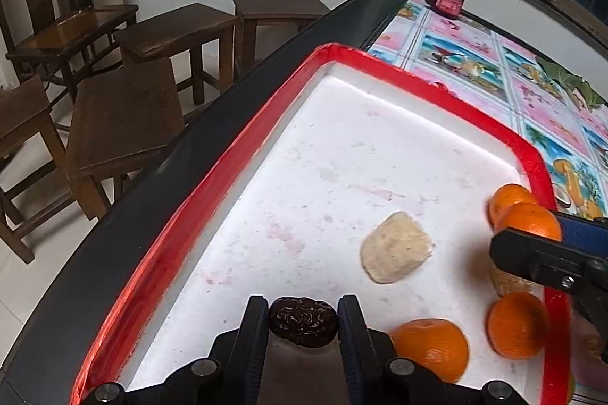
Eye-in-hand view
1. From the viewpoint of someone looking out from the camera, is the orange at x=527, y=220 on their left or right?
right
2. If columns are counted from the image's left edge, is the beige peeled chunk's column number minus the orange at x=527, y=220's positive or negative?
negative
